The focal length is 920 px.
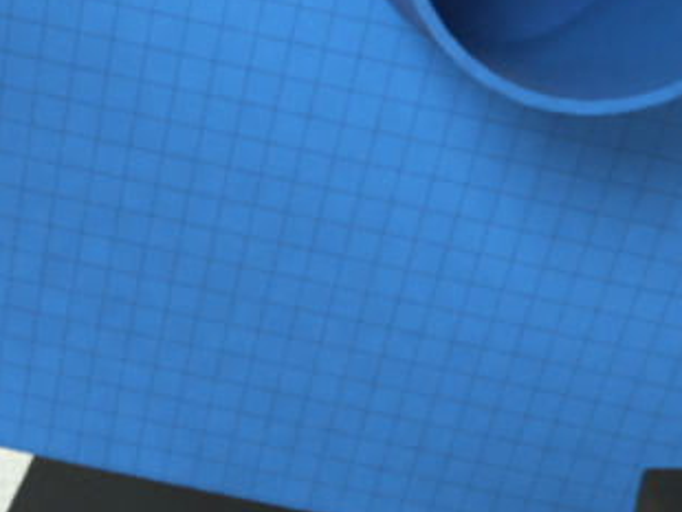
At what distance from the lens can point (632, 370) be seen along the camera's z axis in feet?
1.18

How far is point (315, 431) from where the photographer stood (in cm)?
36.2

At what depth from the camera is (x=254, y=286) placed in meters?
0.34

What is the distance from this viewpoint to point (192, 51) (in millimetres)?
309

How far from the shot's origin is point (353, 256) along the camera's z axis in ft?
1.11

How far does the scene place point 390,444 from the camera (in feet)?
1.20
